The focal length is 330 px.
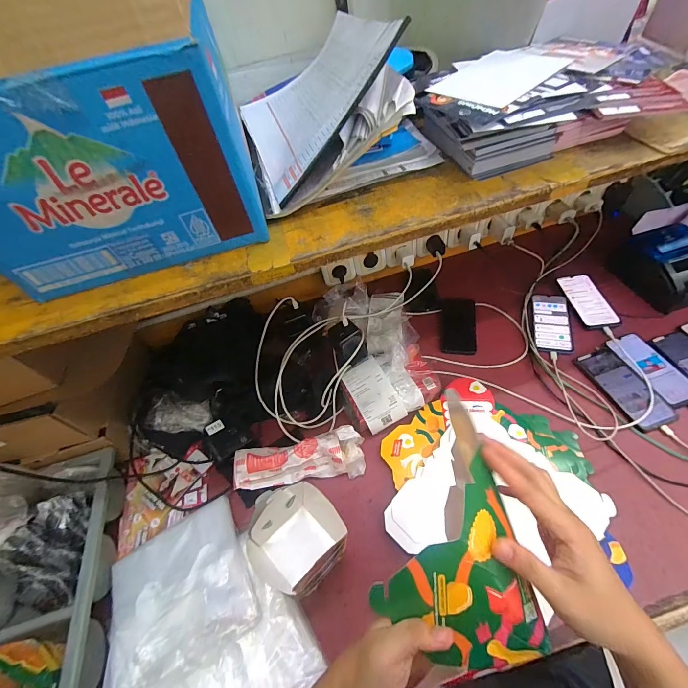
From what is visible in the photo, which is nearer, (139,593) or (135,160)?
(135,160)

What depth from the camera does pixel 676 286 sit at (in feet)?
2.322

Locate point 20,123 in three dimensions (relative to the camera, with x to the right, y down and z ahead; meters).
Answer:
(-0.241, -0.165, 0.247)

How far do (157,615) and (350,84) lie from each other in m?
0.754

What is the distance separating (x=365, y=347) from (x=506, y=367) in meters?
0.307

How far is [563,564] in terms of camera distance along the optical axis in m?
0.230

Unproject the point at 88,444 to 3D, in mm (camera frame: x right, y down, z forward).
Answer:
(-475, 186, 616)

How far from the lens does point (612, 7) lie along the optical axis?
1.577 ft

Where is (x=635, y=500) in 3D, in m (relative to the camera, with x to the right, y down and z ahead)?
(0.465, 0.249, 0.528)

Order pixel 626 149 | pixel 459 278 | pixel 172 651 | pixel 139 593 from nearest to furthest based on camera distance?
pixel 626 149, pixel 172 651, pixel 139 593, pixel 459 278

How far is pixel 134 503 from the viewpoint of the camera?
2.117 feet

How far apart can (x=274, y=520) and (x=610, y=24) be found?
0.897m

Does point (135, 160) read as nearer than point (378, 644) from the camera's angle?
No

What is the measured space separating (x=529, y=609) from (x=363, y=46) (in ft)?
1.895

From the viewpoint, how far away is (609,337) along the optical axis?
2.334ft

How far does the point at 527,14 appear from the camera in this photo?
0.458 m

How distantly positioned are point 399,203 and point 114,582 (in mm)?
731

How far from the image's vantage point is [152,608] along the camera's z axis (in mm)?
494

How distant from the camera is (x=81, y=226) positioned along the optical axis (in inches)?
12.26

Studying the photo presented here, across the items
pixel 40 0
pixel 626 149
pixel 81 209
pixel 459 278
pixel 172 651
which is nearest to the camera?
pixel 40 0

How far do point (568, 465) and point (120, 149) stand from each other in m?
0.739

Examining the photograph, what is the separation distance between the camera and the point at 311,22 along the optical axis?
21.54 inches

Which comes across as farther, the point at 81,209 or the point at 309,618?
the point at 309,618
